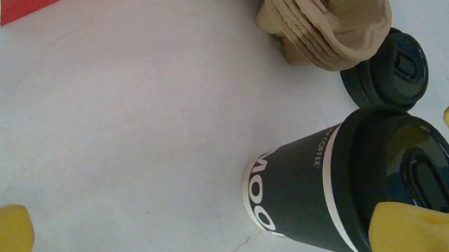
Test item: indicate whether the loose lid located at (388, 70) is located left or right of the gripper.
right
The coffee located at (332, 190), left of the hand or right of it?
right
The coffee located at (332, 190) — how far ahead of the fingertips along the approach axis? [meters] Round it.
~0.06 meters
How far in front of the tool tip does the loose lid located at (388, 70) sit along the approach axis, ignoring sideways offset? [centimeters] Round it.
~23 centimeters
